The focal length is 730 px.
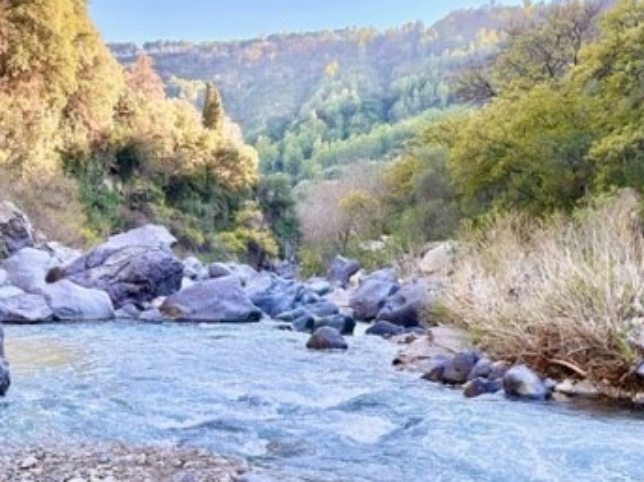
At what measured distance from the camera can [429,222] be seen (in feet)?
62.6

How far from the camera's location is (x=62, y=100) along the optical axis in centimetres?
2500

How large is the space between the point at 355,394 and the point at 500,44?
64.2ft

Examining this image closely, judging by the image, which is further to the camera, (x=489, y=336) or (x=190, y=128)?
(x=190, y=128)

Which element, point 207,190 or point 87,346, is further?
point 207,190

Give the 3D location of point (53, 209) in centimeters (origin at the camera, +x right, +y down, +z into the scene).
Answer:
(-761, -87, 2137)

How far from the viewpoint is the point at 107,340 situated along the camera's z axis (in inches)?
324

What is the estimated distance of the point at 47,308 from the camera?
10.2m

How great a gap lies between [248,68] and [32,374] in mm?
72541

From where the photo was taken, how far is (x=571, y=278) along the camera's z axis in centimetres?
601

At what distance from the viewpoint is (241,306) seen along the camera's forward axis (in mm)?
10953

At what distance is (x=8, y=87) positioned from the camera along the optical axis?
2289cm

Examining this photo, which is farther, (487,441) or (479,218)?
(479,218)

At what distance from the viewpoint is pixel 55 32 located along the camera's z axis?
2389cm

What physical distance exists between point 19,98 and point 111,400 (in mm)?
20441

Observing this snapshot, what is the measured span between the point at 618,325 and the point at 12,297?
7.95 m

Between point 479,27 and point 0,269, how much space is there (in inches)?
2454

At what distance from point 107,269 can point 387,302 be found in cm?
484

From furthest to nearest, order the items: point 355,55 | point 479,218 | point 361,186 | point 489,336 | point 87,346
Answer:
point 355,55
point 361,186
point 479,218
point 87,346
point 489,336

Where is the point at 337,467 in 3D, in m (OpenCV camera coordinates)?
(0.08, 1.13, 3.55)

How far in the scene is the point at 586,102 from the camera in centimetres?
1408

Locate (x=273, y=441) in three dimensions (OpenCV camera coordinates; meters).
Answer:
(-0.27, 1.13, 4.04)

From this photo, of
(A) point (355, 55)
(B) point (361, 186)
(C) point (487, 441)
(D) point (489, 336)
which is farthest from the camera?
(A) point (355, 55)
